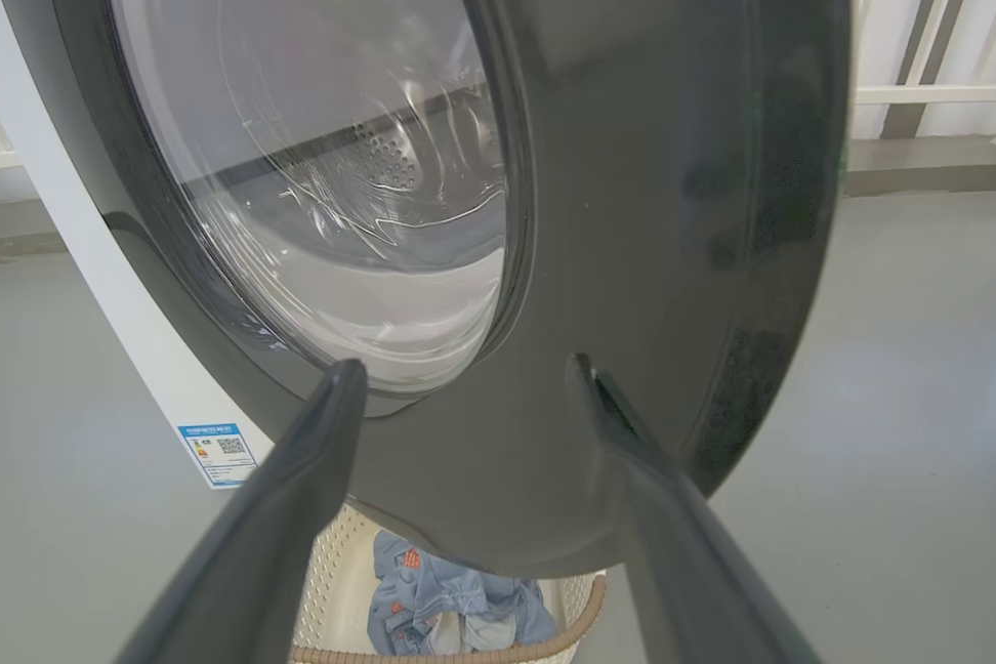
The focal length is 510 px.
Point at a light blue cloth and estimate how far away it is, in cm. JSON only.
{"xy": [438, 588], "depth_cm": 40.5}
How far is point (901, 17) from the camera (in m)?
1.172
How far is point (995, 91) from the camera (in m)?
1.210
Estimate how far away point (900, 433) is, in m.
0.628
